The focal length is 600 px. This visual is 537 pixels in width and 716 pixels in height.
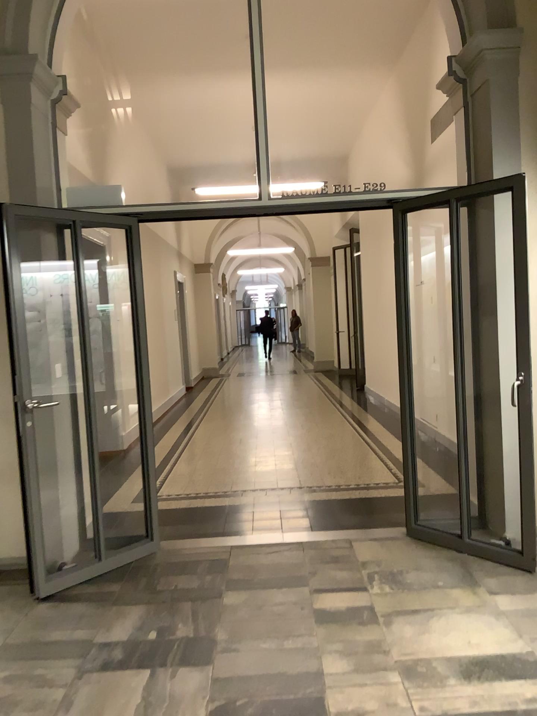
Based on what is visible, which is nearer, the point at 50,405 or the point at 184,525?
the point at 50,405

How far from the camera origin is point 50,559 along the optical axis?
352 cm

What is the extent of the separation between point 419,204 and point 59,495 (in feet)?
9.13

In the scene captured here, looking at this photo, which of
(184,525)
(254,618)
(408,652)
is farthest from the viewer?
(184,525)

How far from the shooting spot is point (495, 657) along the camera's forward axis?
2465 millimetres

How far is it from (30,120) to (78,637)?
2876 mm

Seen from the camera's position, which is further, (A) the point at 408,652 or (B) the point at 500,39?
(B) the point at 500,39

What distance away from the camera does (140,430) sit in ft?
12.4

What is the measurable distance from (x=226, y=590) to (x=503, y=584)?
144 cm

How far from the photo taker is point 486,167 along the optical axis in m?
3.61

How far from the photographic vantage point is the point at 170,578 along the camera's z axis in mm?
3363

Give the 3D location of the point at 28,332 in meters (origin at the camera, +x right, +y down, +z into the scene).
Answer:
(-1.35, -0.13, 3.35)

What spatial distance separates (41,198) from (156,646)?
2597mm

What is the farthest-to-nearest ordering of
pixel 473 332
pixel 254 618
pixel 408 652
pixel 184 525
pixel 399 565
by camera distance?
pixel 184 525, pixel 473 332, pixel 399 565, pixel 254 618, pixel 408 652

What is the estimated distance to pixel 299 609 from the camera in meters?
2.93

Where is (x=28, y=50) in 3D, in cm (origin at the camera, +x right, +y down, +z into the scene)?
(-144, -181, 355)

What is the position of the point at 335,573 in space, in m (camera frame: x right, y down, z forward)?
(0.37, 1.20, 3.31)

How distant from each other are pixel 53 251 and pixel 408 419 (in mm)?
2454

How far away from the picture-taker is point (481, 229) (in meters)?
3.50

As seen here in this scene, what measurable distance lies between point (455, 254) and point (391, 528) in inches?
71.0

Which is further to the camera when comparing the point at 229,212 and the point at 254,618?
the point at 229,212

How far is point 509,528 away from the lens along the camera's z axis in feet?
11.8

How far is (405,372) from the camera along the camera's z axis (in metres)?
3.81
